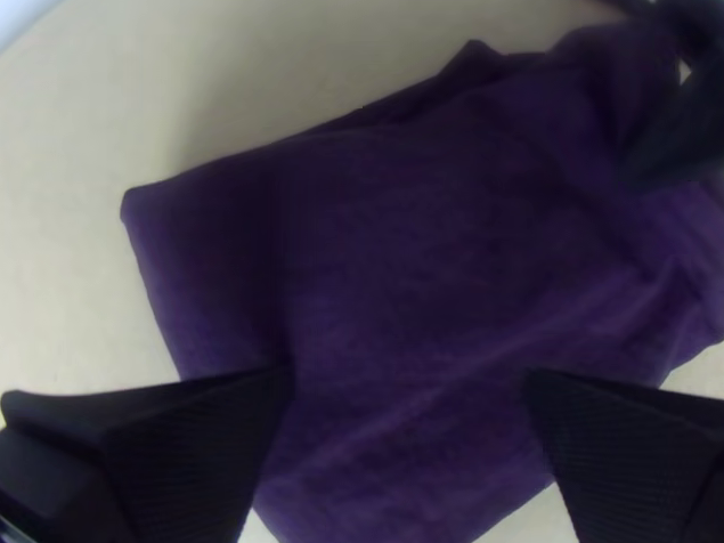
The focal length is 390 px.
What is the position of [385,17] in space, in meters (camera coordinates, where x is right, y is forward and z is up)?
(0.010, 0.204, 0.154)

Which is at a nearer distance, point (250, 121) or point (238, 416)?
point (238, 416)

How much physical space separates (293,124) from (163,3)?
0.140 m

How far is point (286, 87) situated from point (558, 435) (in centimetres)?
19.4

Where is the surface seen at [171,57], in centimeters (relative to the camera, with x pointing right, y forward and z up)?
(-11.2, 18.2, 12.1)

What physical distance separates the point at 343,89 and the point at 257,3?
8.8 cm

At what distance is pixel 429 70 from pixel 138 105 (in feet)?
0.536

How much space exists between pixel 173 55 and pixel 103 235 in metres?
0.108

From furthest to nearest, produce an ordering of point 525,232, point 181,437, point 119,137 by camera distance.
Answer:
1. point 119,137
2. point 525,232
3. point 181,437

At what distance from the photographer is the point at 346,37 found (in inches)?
7.78

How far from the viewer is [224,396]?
0.074 meters

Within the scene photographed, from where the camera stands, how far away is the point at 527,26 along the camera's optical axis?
0.722 feet

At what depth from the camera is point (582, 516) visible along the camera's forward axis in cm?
6.8

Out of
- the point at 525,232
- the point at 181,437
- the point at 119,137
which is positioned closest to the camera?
the point at 181,437

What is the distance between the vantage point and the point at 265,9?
0.638ft

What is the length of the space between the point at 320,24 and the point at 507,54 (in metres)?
0.115

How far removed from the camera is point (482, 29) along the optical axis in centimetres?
21.3

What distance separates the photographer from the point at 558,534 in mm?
168

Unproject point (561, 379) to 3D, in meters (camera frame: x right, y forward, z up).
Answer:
(0.046, 0.082, -0.026)

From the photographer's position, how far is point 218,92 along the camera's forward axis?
182 millimetres

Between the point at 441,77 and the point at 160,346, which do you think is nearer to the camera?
the point at 160,346

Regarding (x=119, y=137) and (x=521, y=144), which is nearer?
(x=521, y=144)

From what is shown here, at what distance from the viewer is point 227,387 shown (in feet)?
0.247
